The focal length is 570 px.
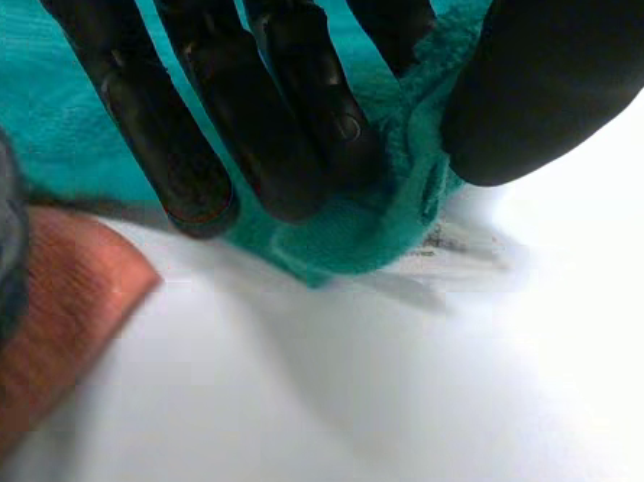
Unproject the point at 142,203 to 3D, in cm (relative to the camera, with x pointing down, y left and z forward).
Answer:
(-1.8, 8.5, 27.3)

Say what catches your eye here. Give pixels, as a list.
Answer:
- towel [65, 122]
- small white tag [462, 249]

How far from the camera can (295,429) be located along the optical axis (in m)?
0.220

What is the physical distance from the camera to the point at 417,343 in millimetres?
221

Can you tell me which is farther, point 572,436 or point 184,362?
point 184,362

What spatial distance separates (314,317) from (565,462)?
10.7cm

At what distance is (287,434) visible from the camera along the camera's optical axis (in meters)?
0.221

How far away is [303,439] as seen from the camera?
0.718 feet

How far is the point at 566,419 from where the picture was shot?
19.9 centimetres

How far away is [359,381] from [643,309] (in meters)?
0.112

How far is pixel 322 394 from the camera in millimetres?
221

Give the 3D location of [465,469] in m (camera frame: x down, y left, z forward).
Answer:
(0.082, -0.051, 0.201)

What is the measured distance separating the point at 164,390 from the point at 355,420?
0.262 ft

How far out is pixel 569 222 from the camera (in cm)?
22.8

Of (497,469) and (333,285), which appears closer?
(497,469)

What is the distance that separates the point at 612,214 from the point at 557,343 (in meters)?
0.060

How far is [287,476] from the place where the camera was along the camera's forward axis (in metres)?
0.216
